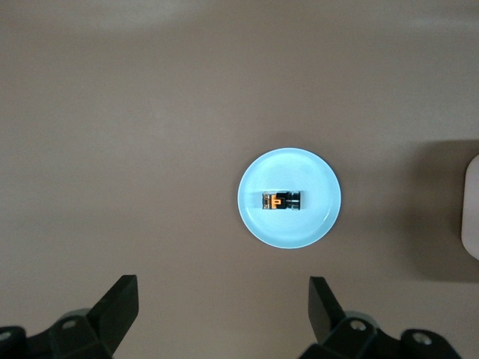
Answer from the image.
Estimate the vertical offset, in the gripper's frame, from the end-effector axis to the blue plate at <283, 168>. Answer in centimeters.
up by 5.5 centimeters
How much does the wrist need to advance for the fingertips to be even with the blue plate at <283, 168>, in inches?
~14.8 inches
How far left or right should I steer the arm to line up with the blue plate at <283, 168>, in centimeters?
right by 8.6 centimeters
